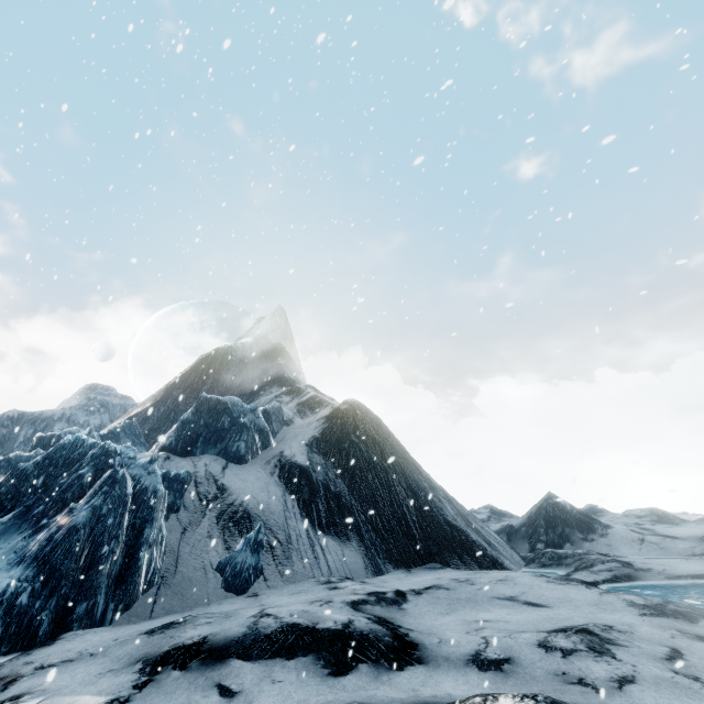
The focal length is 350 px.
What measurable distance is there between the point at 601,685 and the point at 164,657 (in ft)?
21.9

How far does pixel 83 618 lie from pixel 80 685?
195 inches

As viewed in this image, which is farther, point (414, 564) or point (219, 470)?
point (219, 470)

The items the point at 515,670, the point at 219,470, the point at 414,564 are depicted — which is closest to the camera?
the point at 515,670

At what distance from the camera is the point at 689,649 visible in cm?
607

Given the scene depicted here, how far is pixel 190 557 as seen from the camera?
12680 mm

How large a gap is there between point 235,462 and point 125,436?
55.7 feet

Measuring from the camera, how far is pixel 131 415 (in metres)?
34.6

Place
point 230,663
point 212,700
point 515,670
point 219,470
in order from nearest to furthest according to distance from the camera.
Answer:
1. point 212,700
2. point 515,670
3. point 230,663
4. point 219,470

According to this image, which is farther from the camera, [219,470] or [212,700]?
[219,470]

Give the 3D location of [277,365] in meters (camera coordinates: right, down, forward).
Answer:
(-8.27, 1.53, 39.19)

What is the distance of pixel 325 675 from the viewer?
5.39 metres

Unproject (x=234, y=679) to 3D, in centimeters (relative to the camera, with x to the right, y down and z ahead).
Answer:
(-180, 503, 541)

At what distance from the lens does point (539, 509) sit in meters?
27.2

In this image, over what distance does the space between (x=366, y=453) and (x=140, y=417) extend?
25.1 m

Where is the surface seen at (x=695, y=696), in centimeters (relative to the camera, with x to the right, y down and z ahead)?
(430, 431, 440)

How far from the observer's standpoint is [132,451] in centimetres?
1550

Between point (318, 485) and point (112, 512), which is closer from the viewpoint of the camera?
point (112, 512)

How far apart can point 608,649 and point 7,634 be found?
12.4m

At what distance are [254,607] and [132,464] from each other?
8714 mm

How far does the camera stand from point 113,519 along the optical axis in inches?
451

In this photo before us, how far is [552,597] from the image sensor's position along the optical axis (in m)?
9.60

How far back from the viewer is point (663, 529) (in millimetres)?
24812
